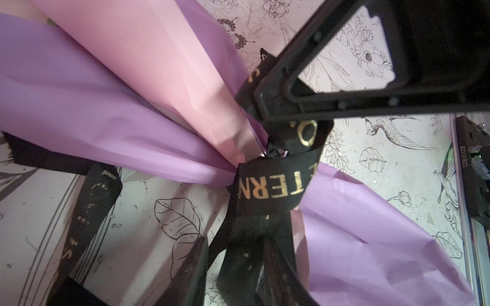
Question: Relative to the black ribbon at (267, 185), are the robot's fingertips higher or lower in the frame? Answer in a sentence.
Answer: In the frame, the robot's fingertips appear lower than the black ribbon at (267, 185).

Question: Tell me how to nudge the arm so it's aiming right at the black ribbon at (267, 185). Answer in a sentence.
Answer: The horizontal and vertical correction to target the black ribbon at (267, 185) is 16 millimetres right and 37 millimetres up.

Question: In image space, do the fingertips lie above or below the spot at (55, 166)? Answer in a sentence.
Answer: The fingertips appear below the spot at (55, 166) in the image.

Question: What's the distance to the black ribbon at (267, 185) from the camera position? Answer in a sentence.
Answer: The range from the camera to the black ribbon at (267, 185) is 81 millimetres.

